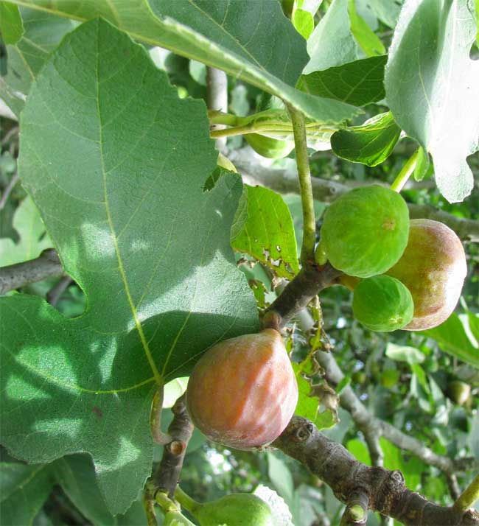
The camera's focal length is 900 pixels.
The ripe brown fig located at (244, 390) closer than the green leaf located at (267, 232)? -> yes
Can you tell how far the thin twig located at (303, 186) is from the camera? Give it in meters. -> 0.372 m.
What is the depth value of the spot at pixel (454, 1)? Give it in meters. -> I'd say 0.366 m.
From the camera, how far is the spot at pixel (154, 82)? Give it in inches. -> The depth is 13.3 in.
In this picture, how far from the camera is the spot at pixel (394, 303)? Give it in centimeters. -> Roughly 36.1 cm.
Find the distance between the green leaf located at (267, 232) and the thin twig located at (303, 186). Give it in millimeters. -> Roughly 87 mm.
